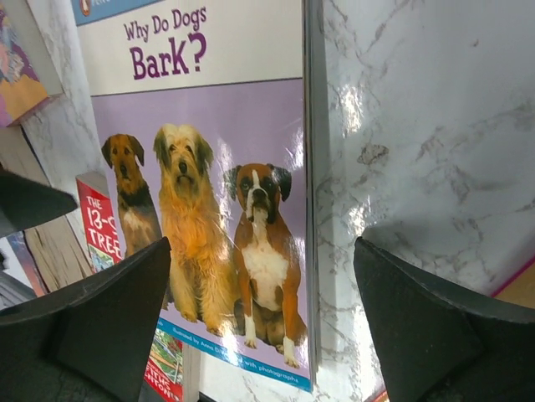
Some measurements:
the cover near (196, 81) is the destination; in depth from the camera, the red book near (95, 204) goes closer
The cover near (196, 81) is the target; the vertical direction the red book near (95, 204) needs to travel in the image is up.
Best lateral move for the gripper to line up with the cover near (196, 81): left.
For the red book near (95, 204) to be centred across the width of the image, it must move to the right.
